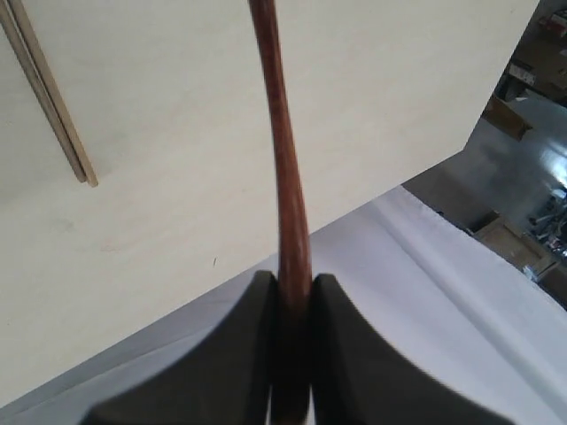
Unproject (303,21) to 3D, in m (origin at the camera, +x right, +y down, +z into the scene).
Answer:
(0.020, -0.164, 0.414)

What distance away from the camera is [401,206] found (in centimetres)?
107.1

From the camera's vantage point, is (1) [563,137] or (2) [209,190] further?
(1) [563,137]

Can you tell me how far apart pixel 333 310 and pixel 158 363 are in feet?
2.867

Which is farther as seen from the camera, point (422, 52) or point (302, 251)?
point (422, 52)

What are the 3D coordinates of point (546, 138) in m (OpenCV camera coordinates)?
(1.897, -0.407, 3.175)

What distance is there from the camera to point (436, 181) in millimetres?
2581

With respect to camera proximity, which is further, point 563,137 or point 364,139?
point 563,137

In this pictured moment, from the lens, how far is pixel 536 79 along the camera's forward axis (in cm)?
191.9

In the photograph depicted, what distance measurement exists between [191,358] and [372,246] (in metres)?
0.961

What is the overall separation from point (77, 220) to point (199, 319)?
566 millimetres

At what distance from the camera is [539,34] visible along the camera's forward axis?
6.591 feet

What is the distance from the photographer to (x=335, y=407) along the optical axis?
0.077 meters

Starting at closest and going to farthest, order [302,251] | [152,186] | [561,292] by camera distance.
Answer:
[302,251] < [152,186] < [561,292]

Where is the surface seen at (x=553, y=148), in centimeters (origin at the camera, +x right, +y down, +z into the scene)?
(210.7, -36.5, 343.3)

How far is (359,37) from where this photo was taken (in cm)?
47.2

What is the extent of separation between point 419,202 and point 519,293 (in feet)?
0.956

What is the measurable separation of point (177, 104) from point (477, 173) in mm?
2846

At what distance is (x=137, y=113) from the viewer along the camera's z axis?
38.0 cm

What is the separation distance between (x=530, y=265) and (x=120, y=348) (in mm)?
3316

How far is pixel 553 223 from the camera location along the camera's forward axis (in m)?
4.155

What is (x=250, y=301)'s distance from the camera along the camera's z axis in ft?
0.328

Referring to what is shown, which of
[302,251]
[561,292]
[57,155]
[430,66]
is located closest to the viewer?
[302,251]
